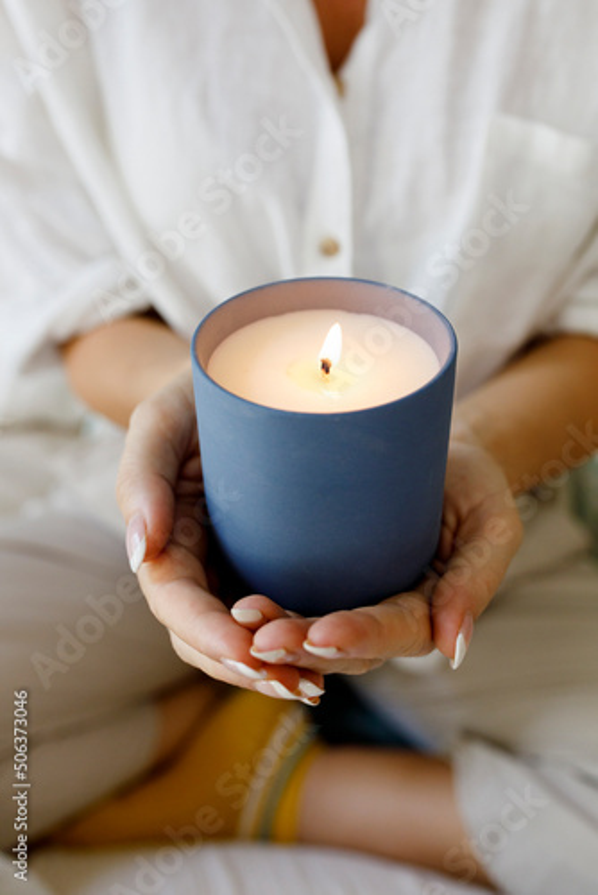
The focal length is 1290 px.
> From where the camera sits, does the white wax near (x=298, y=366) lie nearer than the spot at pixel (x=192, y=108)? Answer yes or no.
yes
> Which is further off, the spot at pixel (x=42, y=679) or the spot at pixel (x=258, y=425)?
the spot at pixel (x=42, y=679)
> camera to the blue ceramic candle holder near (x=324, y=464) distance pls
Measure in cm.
39.7 cm
